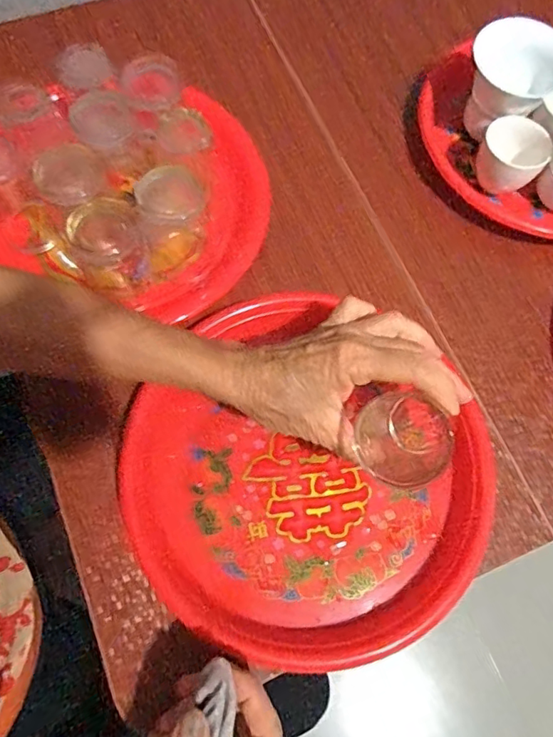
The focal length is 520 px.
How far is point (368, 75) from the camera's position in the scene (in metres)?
0.71

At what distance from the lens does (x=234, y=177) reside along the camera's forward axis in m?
0.42

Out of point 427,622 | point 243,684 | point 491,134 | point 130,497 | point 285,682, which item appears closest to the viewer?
point 243,684

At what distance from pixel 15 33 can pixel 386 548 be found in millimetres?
603

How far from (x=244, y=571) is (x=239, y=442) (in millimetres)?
91

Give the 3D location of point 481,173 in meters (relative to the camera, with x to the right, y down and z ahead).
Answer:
(0.183, -0.174, 0.467)

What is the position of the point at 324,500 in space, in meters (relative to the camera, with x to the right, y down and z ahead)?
(0.035, 0.097, 0.382)

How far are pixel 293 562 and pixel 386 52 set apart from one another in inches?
26.01

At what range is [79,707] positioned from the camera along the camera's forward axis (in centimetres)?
49.7

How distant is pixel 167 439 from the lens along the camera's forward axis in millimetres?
386

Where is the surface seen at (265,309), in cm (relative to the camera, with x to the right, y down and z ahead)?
(-0.9, -4.6, 40.8)

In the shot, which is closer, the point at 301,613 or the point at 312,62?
the point at 301,613

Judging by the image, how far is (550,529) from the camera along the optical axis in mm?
384

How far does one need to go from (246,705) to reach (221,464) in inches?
6.08

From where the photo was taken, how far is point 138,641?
34.8 centimetres

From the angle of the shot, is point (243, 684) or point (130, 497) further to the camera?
point (130, 497)

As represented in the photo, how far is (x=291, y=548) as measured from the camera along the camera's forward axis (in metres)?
0.37

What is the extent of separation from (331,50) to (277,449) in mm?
558

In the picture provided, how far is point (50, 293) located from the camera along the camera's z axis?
0.976 ft

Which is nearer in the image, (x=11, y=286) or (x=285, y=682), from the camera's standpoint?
(x=11, y=286)

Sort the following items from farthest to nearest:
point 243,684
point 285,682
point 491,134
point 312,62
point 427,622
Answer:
point 312,62
point 285,682
point 491,134
point 427,622
point 243,684

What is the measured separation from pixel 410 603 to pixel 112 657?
20.0cm

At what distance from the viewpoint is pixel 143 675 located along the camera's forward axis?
34.2 centimetres
